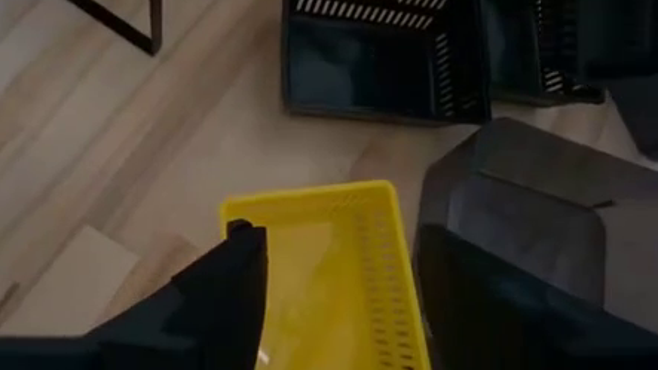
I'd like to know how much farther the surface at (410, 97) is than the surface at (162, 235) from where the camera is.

0.08 m

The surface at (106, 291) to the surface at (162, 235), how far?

0.05 m

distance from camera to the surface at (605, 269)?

0.42 m

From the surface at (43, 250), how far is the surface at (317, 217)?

0.18 m

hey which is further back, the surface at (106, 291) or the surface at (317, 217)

the surface at (317, 217)

